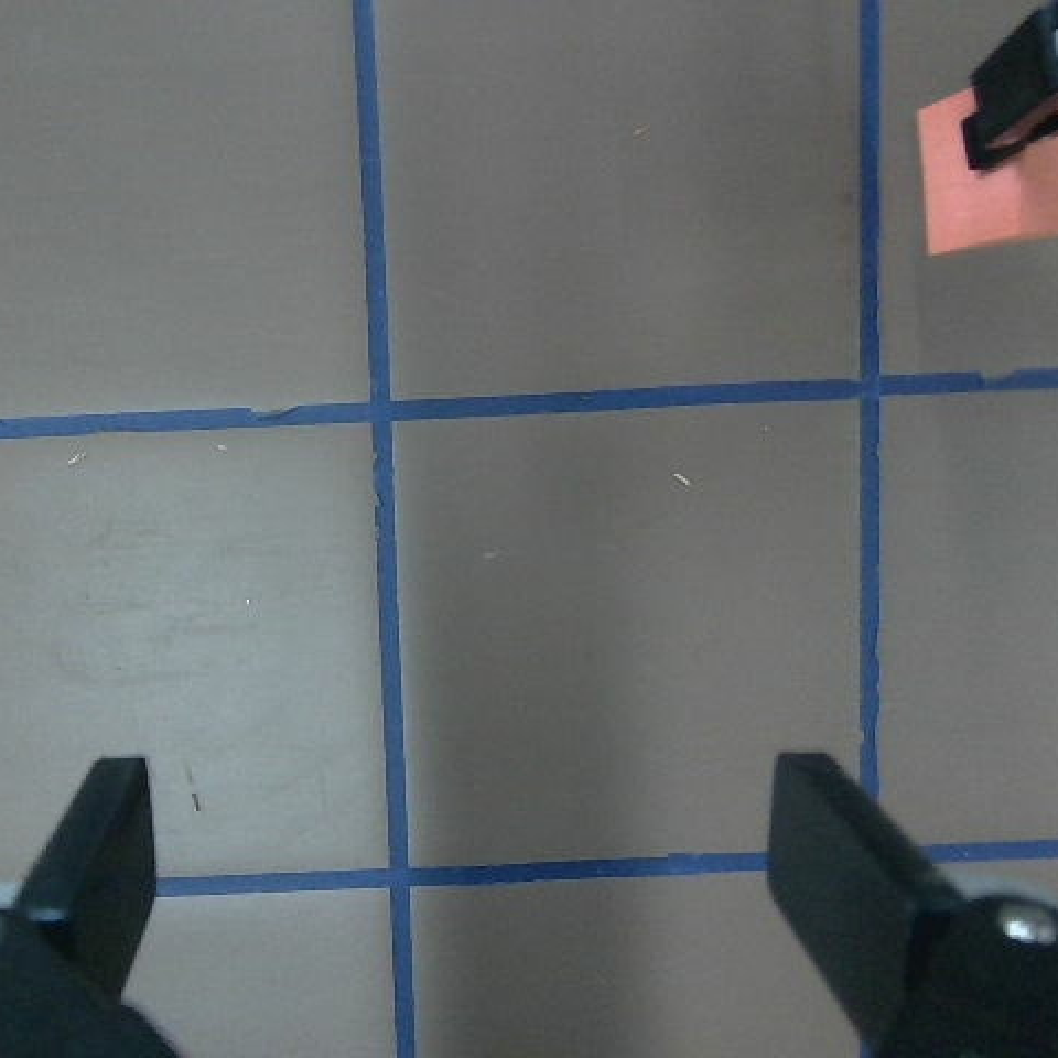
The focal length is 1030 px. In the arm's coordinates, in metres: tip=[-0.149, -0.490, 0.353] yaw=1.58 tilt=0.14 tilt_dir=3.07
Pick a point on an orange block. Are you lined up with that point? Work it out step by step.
Orange block: pixel (1021, 199)
Going straight down, the gripper lands at: (418, 558)
Gap right in the picture ≈ 0.216 m
Gap up in the picture ≈ 0.140 m
Picture right, in the arm's axes = (cos(yaw), sin(yaw)) = (cos(1.58), sin(1.58)) = (-0.009, 1.000)
Picture up, in the arm's axes = (-sin(yaw), cos(yaw)) = (-1.000, -0.009)
Move = gap right * picture right + gap up * picture up = 0.216 * (-0.009, 1.000) + 0.140 * (-1.000, -0.009) = (-0.142, 0.215) m
Target = tip + move = (-0.149, -0.490) + (-0.142, 0.215) = (-0.291, -0.275) m
Distance to move = sqrt((-0.142)^2 + 0.215^2) = 0.258 m
Lined up (within 0.02 m)? 0.258 >= 0.02, so no
